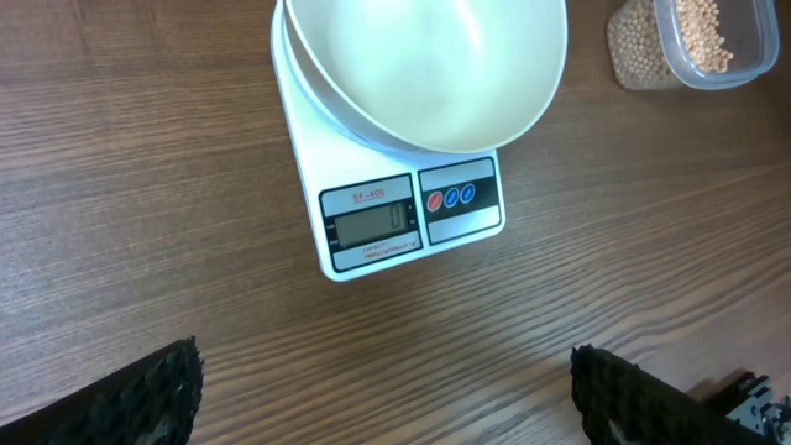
[INFO] the scale located at <402, 204> camera depth (meters): 0.278
[INFO] TCP lateral offset to the scale located at <402, 204> (meters; count right as positive): 0.004
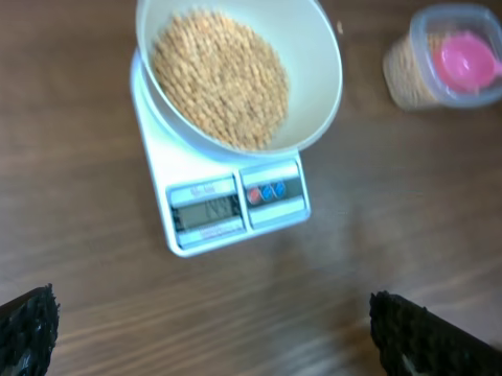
[INFO] the small white scale located at <229, 198> camera depth (meters): 0.316
[INFO] TCP lateral offset to the small white scale located at <229, 198> (meters; use signs: + is right): 0.006
